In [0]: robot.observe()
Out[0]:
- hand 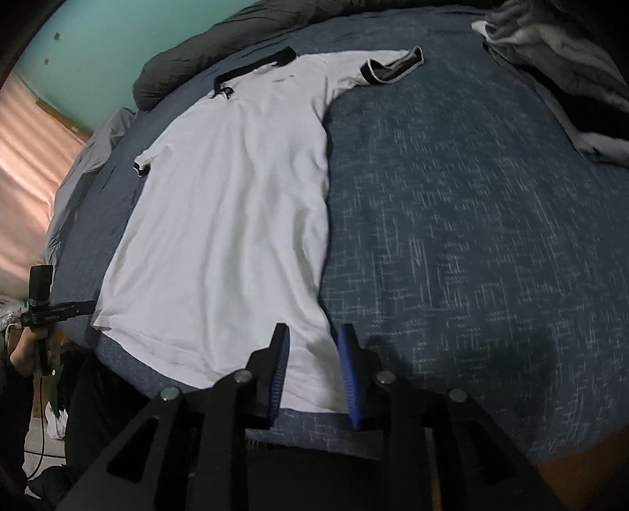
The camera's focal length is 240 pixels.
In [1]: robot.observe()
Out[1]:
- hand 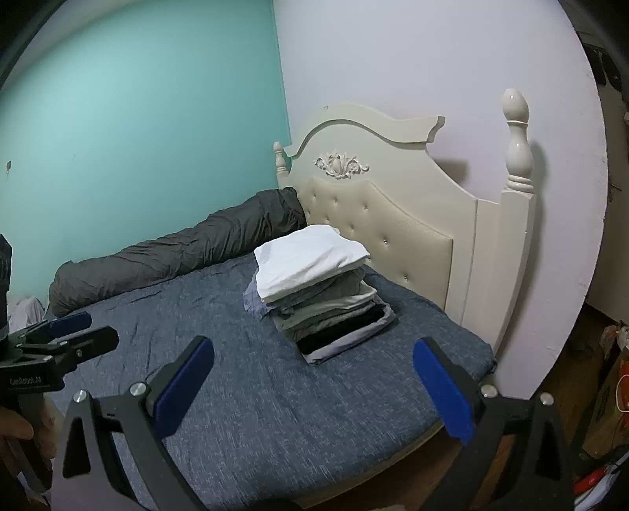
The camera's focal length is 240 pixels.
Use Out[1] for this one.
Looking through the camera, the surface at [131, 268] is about 1116 millimeters away.
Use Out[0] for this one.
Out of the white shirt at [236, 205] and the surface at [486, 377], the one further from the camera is the white shirt at [236, 205].
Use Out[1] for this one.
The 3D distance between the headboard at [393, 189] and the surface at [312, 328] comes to 493 millimeters.
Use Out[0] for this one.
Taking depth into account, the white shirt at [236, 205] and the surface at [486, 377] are 287 millimeters apart.
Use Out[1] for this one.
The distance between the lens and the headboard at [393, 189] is 713 millimeters.
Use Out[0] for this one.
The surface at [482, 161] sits 176 millimeters from the camera.
